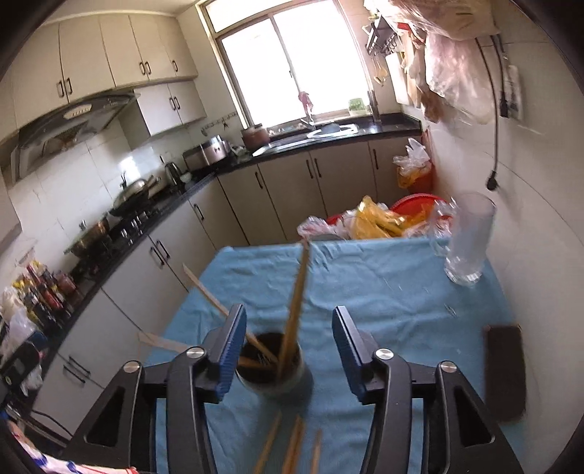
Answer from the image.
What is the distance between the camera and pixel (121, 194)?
Around 106.9 cm.
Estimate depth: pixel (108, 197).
117.7 cm or so.
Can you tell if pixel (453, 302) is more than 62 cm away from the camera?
Nope
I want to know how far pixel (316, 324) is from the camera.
Estimated at 36.9 cm.
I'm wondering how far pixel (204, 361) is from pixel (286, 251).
Somewhere around 49.0 cm.
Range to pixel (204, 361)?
The depth is 7.6 cm.
